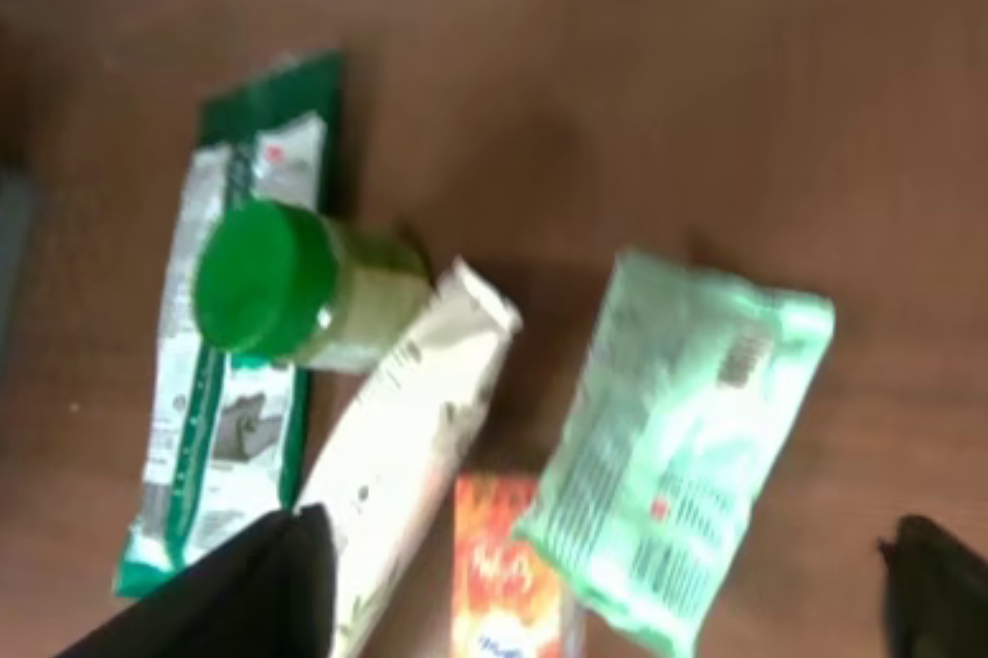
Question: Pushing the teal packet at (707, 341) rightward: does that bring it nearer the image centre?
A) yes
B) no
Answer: B

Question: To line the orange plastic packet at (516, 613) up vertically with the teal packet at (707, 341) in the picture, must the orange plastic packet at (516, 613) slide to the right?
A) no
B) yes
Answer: B

